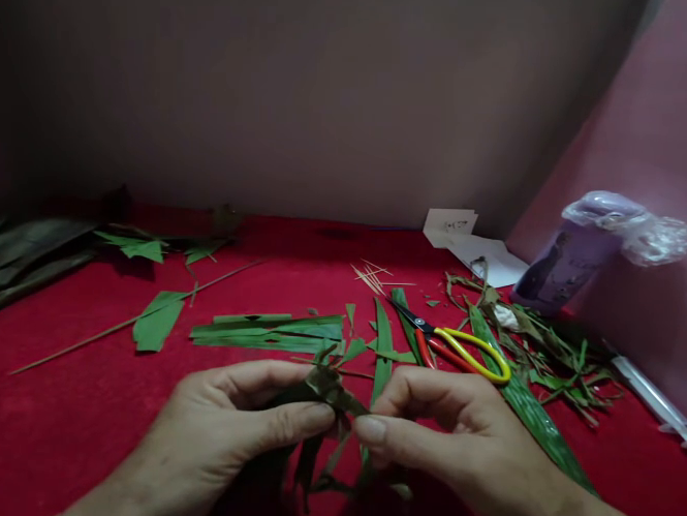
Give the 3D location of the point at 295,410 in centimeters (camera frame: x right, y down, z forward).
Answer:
(-2.5, 10.8, 20.1)

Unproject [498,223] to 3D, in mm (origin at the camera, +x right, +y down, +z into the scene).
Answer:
(309, -91, 617)

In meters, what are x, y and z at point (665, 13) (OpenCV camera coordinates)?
(0.402, -0.402, 0.311)

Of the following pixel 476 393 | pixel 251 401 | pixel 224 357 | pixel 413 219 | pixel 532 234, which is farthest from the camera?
pixel 413 219

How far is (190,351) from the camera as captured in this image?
334 mm

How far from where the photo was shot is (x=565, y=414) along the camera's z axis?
1.079 ft

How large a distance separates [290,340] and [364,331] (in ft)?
0.260

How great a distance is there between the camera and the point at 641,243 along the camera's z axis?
346mm

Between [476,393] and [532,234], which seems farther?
[532,234]

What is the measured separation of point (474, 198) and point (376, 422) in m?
0.538

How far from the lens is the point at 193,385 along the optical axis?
202 millimetres

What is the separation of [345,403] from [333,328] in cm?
17.0

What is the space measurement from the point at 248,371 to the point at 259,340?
0.144m

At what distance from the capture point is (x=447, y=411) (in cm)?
20.5

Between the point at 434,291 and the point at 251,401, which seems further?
the point at 434,291

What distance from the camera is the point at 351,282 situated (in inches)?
18.03

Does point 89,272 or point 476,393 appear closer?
point 476,393

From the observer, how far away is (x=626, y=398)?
355 mm

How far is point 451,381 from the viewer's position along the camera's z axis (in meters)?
0.198

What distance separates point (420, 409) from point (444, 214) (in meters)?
0.492

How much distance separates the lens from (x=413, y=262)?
1.711ft

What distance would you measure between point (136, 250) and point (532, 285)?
508 mm

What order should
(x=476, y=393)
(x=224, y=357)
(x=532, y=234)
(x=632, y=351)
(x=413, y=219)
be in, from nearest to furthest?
(x=476, y=393) < (x=224, y=357) < (x=632, y=351) < (x=532, y=234) < (x=413, y=219)
